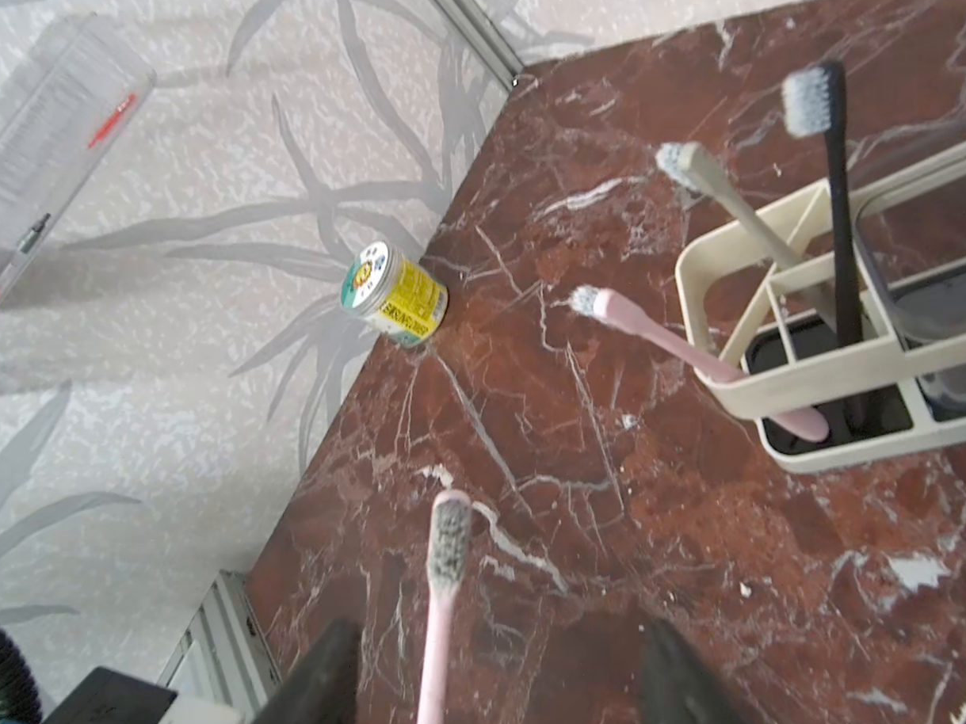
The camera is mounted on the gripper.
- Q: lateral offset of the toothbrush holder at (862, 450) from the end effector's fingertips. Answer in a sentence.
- The left-right offset of the toothbrush holder at (862, 450) with respect to the end effector is 18 centimeters to the right.
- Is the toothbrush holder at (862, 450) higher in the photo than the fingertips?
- Yes.
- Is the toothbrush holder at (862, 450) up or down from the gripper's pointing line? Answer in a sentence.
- In the gripper's frame, pointing straight at the toothbrush holder at (862, 450) requires the gripper to move down.
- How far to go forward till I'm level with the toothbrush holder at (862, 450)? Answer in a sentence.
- Moving straight along its axis, the tool tip reaches the level of the toothbrush holder at (862, 450) after 16 centimeters.
